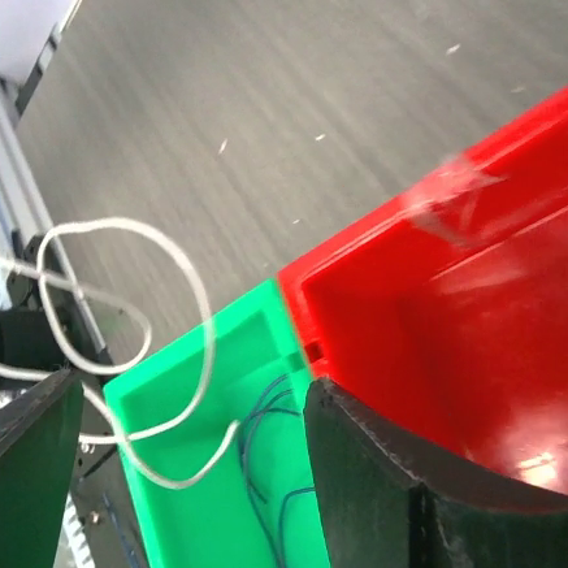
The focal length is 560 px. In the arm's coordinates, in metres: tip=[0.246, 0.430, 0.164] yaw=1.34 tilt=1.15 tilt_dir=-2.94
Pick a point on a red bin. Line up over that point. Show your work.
Red bin: pixel (528, 306)
Spot straight below the gripper: (414, 383)
Gap right in the image ≈ 0.049 m
Gap up in the image ≈ 0.031 m
Image right, in the arm's axes = (cos(yaw), sin(yaw)) = (cos(1.34), sin(1.34)) = (0.229, 0.973)
Image up, in the arm's axes = (-sin(yaw), cos(yaw)) = (-0.973, 0.229)
Move = gap right × image right + gap up × image up = 0.049 × (0.229, 0.973) + 0.031 × (-0.973, 0.229) = (-0.019, 0.055) m
Goal = tip + move = (0.246, 0.430) + (-0.019, 0.055) = (0.227, 0.485) m
Length of the move = √((-0.019)² + 0.055²) = 0.058 m
Lined up already (within 0.02 m)? 0.058 ≥ 0.02, so no
